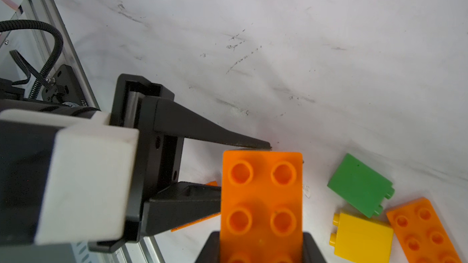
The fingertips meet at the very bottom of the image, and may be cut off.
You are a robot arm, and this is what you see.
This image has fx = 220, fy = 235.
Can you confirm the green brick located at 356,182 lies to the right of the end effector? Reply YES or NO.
YES.
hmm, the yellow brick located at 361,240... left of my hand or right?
For alignment with the yellow brick located at 361,240, the direction of travel is right.
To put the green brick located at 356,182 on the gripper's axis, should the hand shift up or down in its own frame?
To aim directly at the green brick located at 356,182, the end effector must shift, in its own frame, down.
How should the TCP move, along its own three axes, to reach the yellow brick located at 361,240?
The fingertips will meet the yellow brick located at 361,240 after a gripper-frame move of 0.078 m to the right, 0.065 m down and 0.054 m forward.
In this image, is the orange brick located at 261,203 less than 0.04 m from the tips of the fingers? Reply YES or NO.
YES.
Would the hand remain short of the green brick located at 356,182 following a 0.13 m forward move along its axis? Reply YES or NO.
NO.
